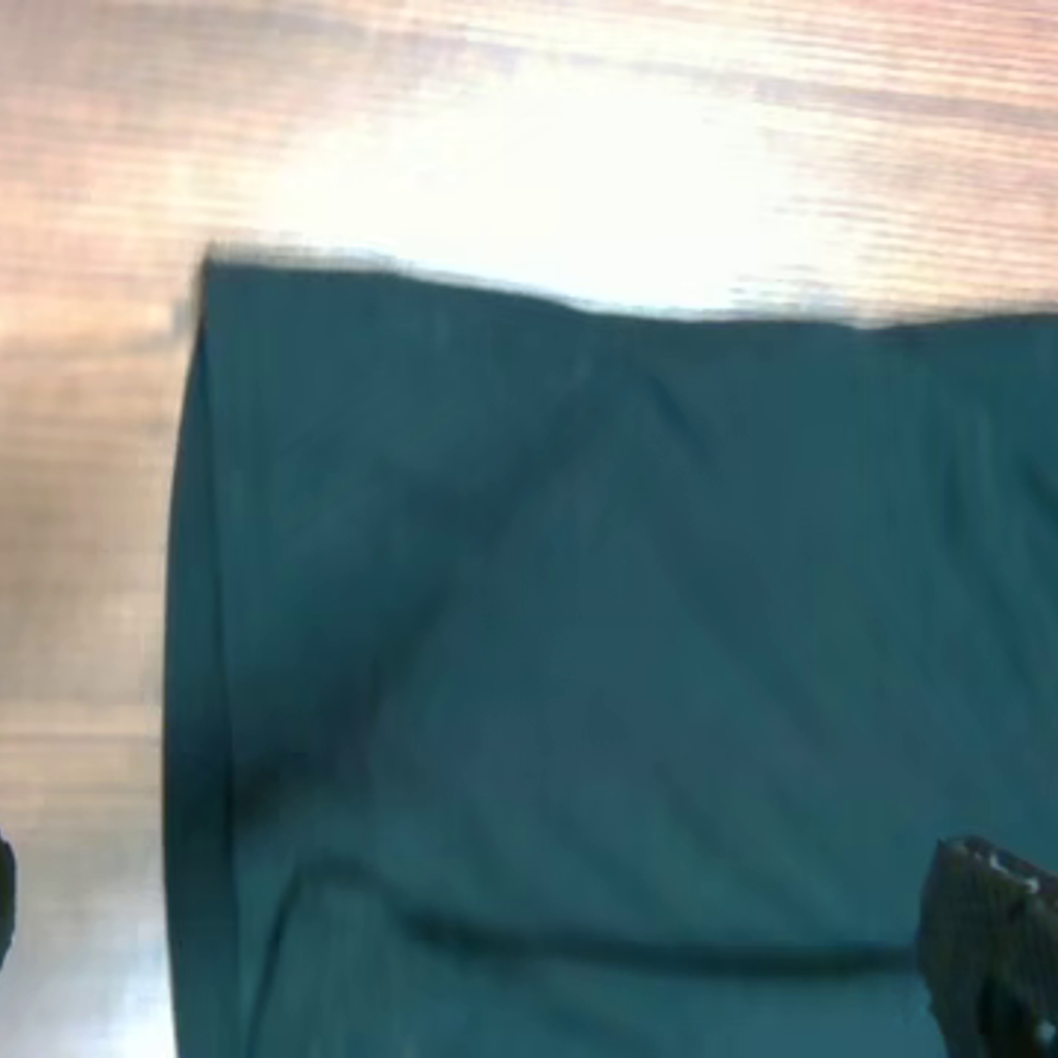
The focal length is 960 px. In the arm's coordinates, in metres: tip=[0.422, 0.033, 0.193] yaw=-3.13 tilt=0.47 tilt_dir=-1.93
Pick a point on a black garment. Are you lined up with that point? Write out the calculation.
Black garment: pixel (680, 612)
Going straight down, the gripper lands at: (347, 625)
Error right in the picture ≈ 0.107 m
Error up in the picture ≈ 0.003 m
Picture right, in the arm's axes = (cos(yaw), sin(yaw)) = (cos(-3.13), sin(-3.13)) = (-1.000, -0.012)
Picture up, in the arm's axes = (-sin(yaw), cos(yaw)) = (0.012, -1.000)
Move = error right × picture right + error up × picture up = 0.107 × (-1.000, -0.012) + 0.003 × (0.012, -1.000) = (-0.107, -0.004) m
Goal = tip + move = (0.422, 0.033) + (-0.107, -0.004) = (0.315, 0.029) m
Distance to move = √((-0.107)² + (-0.004)²) = 0.107 m
Lined up (within 0.02 m)? 0.107 ≥ 0.02, so no
